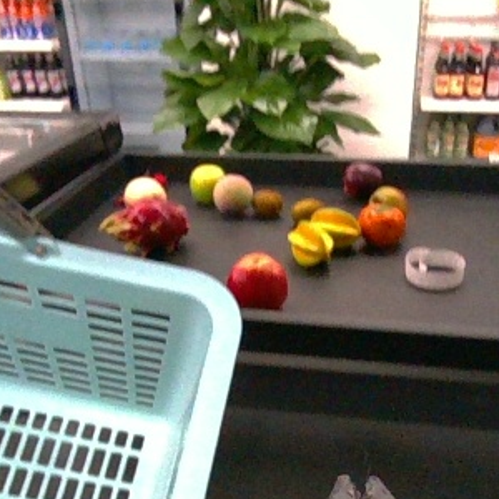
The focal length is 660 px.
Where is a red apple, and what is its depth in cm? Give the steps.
Position in the image: (258, 283)
Endpoints: (227, 281), (286, 281)
Span in pixels = 286 − 227 = 59 px
Physical span ≈ 9.0 cm
Depth = focal length × physical span ÷ span in pixels = 660 × 9.0 ÷ 59 = 100.7 cm
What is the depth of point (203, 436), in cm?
36.8
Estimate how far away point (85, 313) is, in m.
0.447
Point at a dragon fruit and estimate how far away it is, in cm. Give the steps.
Position in the image: (150, 225)
Endpoints: (106, 232), (186, 221)
Span in pixels = √((186 − 106)² + (232 − 221)²) = 81 px
Physical span ≈ 14.1 cm
Depth = focal length × physical span ÷ span in pixels = 660 × 14.1 ÷ 81 = 114.9 cm
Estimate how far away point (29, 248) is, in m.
0.407
